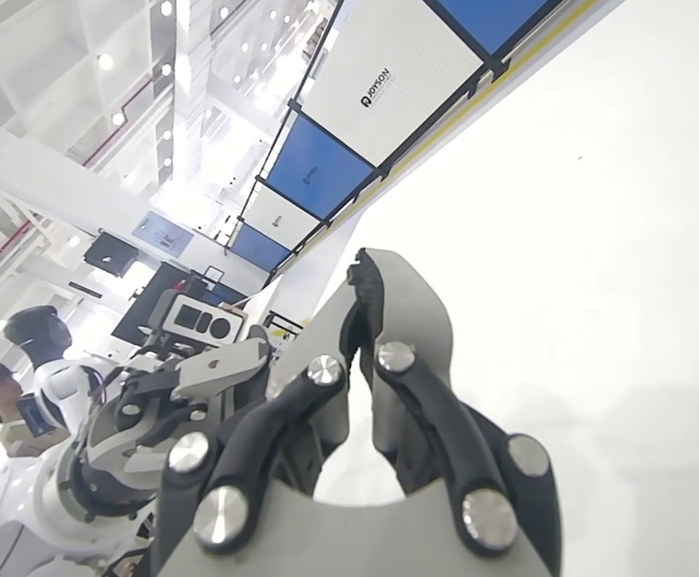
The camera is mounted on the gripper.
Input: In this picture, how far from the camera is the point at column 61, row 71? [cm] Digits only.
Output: 528.5
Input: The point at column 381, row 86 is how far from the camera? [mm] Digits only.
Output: 2628
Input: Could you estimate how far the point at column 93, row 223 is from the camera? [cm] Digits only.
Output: 534.2
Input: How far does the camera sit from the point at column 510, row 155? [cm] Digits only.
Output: 38.6
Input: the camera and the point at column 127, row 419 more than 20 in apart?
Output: No
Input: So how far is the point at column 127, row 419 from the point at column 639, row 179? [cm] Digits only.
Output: 36.5
